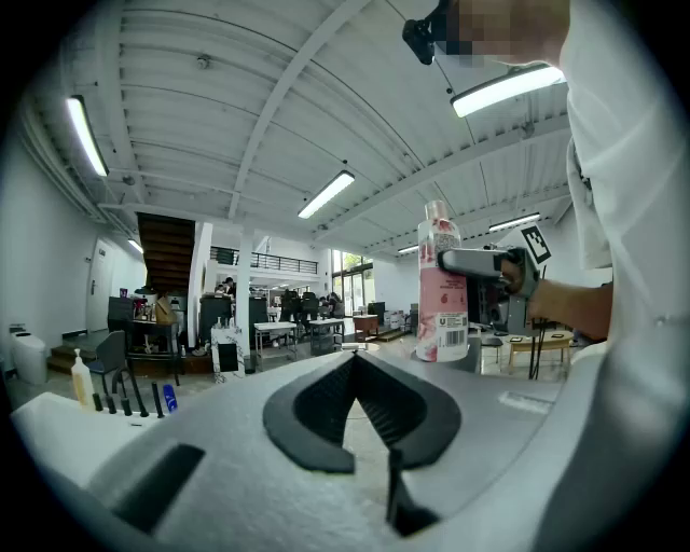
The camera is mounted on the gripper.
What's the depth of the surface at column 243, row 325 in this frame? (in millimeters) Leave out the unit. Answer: 2497
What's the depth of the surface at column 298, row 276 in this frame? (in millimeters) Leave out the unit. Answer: 6056
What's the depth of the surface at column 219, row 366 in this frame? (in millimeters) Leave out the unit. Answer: 1804
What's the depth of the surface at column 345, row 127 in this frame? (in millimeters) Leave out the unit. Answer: 1353
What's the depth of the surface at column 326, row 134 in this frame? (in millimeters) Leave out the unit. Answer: 1422
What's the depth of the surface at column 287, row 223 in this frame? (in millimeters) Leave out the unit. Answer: 3424
